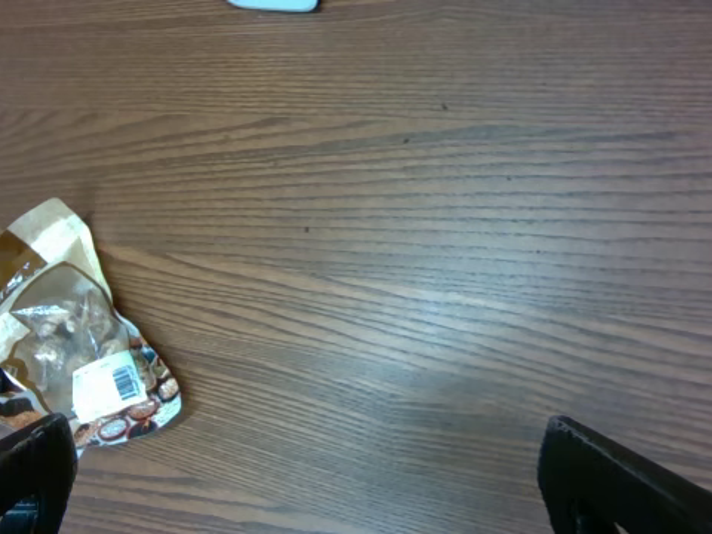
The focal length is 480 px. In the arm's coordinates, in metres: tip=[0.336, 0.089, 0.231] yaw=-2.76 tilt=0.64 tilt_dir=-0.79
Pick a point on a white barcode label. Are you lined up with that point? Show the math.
White barcode label: pixel (109, 381)
Spot straight below the gripper: (407, 371)
Gap right in the image ≈ -0.210 m
Gap up in the image ≈ -0.011 m
Image right, in the arm's axes = (cos(yaw), sin(yaw)) = (cos(-2.76), sin(-2.76)) = (-0.928, -0.372)
Image up, in the arm's axes = (-sin(yaw), cos(yaw)) = (0.372, -0.928)
Move = gap right * image right + gap up * image up = -0.210 * (-0.928, -0.372) + (-0.011) * (0.372, -0.928) = (0.191, 0.088) m
New position = tip + move = (0.336, 0.089) + (0.191, 0.088) = (0.527, 0.177) m
Distance to move = sqrt(0.191^2 + 0.088^2) = 0.210 m
Lined up (within 0.02 m)? 0.210 >= 0.02, so no
